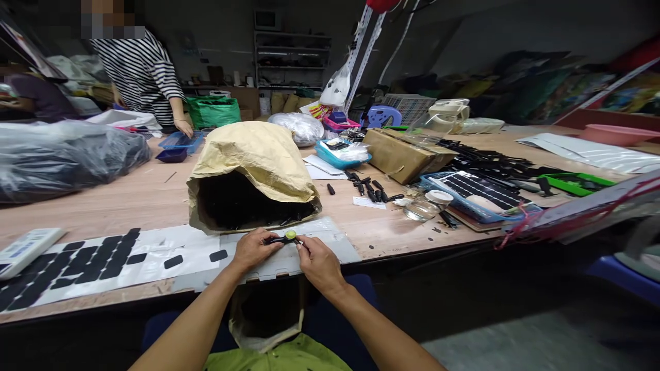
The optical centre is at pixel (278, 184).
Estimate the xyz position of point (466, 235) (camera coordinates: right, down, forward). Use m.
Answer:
(0.562, 0.201, 0.479)

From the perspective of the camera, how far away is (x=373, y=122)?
1581mm

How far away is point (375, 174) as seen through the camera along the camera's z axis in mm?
739

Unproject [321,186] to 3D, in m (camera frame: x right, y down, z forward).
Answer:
(0.179, 0.011, 0.660)

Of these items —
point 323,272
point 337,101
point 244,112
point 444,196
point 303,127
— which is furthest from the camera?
point 244,112

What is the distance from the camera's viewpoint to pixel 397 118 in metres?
1.533

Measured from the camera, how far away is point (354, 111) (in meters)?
3.538

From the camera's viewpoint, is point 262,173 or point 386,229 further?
point 386,229

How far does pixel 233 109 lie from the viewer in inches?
45.57

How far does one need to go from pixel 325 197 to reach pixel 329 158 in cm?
30.0

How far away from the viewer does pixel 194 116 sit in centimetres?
117.5

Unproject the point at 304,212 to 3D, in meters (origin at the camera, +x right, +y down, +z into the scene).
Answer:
(0.082, 0.115, 0.493)

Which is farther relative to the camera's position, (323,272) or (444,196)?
(444,196)

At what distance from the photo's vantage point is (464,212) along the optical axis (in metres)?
0.525

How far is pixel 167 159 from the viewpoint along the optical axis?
0.806 meters

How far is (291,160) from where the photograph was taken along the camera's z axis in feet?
1.656

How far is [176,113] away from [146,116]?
0.354 m

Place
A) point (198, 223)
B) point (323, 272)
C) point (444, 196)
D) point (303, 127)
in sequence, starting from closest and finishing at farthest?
point (323, 272), point (198, 223), point (444, 196), point (303, 127)

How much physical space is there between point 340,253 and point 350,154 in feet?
1.831

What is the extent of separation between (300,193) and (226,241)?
27.0 cm

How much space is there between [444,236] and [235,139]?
693 millimetres

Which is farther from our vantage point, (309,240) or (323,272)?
(309,240)

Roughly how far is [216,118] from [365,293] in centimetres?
139.1
